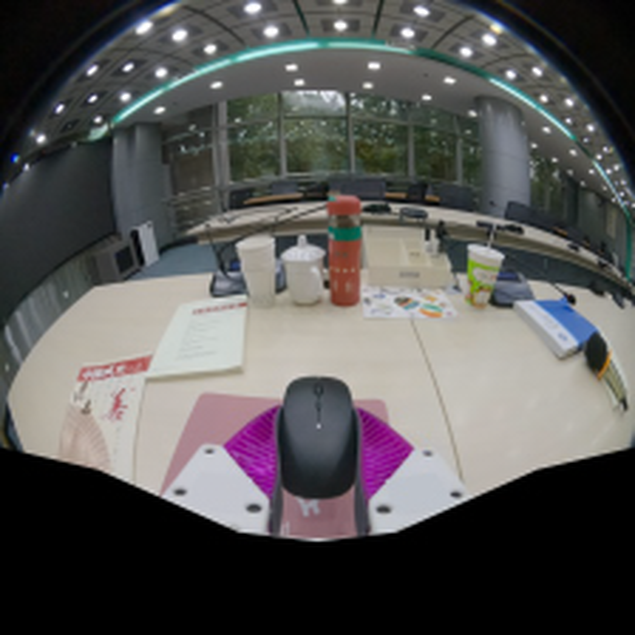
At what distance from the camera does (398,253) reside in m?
0.604

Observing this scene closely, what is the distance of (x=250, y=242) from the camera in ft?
1.595

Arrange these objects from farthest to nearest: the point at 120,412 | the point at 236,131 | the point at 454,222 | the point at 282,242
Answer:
the point at 236,131 → the point at 282,242 → the point at 454,222 → the point at 120,412

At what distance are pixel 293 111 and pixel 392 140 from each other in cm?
214.4

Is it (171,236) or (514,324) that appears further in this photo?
(171,236)

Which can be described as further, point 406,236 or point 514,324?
point 406,236

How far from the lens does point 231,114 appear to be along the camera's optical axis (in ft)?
11.565

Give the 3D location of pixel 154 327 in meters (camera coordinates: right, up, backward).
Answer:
(-0.383, -0.025, -0.489)

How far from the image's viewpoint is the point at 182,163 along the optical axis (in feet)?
12.848

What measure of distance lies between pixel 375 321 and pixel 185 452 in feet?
1.294

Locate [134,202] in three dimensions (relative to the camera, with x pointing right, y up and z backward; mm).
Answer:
(-3275, 2037, -3123)

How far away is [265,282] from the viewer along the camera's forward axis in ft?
1.672

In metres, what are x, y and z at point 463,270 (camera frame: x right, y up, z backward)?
(1.785, 0.564, -2.634)

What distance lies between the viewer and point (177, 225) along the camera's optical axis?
4630 millimetres

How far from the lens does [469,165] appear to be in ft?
13.719

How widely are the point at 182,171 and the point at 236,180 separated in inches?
50.75

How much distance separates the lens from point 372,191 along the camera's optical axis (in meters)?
2.307

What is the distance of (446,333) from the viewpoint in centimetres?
42.5

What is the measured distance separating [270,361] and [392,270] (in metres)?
0.365

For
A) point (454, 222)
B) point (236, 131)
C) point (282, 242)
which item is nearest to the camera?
point (454, 222)

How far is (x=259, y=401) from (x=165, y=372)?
7.02 inches

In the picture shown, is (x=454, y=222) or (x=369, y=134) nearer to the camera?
(x=454, y=222)

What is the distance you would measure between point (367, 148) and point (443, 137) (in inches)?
76.09
